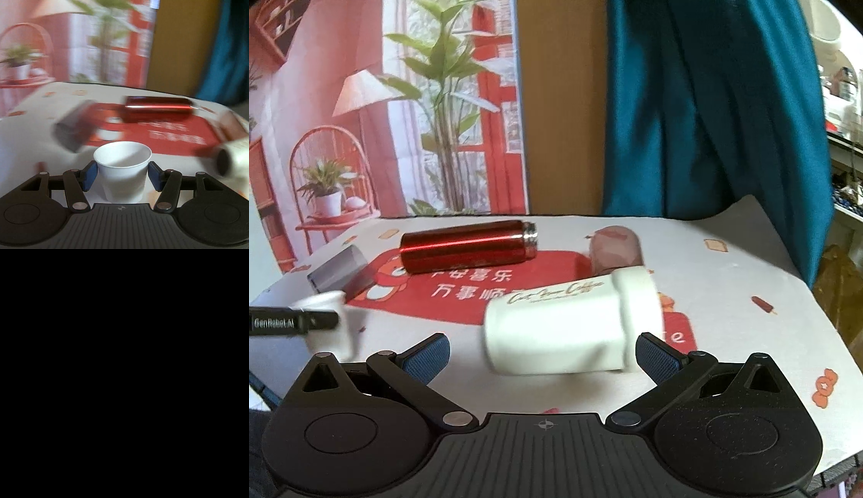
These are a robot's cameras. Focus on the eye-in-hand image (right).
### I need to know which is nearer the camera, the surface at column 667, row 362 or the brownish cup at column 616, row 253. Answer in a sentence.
The surface at column 667, row 362 is nearer.

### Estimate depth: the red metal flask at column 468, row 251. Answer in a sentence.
I'd estimate 39.4 cm.

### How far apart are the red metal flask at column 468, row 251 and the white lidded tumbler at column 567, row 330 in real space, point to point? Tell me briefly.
23.3 cm

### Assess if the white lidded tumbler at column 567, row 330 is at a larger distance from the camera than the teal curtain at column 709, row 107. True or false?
False.

